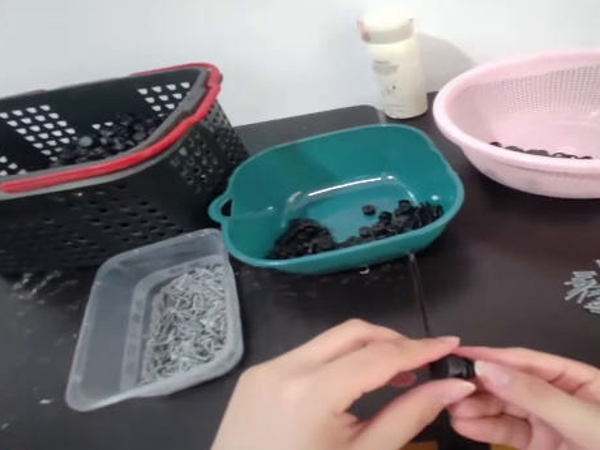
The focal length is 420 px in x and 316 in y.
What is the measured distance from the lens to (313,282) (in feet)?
1.367

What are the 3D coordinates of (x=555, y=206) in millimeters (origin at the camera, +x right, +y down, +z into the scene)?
(281, -25, 417)

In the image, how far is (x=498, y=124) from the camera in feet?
1.485

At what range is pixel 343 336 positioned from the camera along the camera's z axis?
0.636 feet

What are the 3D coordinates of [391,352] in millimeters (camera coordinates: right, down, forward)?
(41, 72, 186)

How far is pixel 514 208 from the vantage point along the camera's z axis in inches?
17.04

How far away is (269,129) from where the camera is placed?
0.767 metres

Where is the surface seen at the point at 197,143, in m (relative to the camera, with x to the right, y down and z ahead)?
(-0.098, -0.107, 0.424)

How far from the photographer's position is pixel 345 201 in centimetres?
47.1

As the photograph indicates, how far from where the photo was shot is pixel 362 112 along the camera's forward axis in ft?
2.174

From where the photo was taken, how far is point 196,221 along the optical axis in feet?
1.479

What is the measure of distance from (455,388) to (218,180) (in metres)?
0.351

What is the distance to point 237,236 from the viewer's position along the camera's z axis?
14.84 inches

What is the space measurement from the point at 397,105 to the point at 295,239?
0.309 meters

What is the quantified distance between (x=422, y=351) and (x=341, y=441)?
0.175 feet
